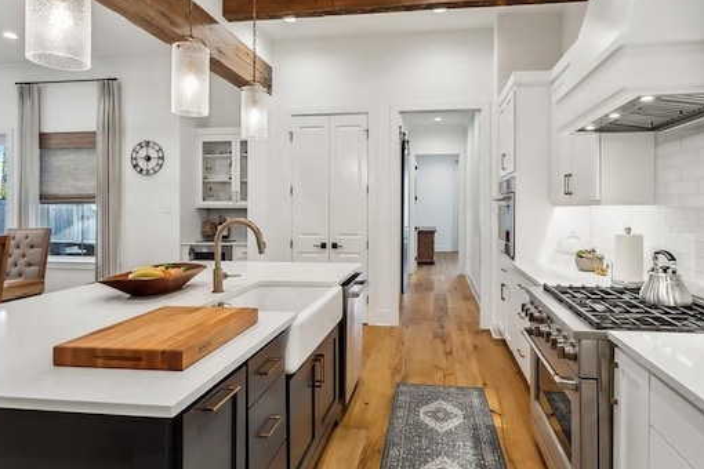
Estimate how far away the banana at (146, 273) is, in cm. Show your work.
Edges: (129, 274), (163, 272)
Actual size ≈ 16.5 cm
Size in pixels = √((163 − 129)² + (274 − 272)²) = 34 px
Focal length ≈ 430 px
Distance = focal length × actual size ÷ size in pixels = 430 × 16.5 ÷ 34 = 208.7 cm
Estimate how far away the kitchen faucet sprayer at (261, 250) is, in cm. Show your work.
Edges: (212, 290), (265, 241)
Actual size ≈ 35.9 cm
Size in pixels = √((265 − 212)² + (290 − 241)²) = 72 px
Distance = focal length × actual size ÷ size in pixels = 430 × 35.9 ÷ 72 = 214.4 cm
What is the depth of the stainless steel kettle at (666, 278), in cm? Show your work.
Edges: (666, 249), (666, 306)
Actual size ≈ 25.5 cm
Size in pixels = 306 − 249 = 57 px
Distance = focal length × actual size ÷ size in pixels = 430 × 25.5 ÷ 57 = 192.4 cm
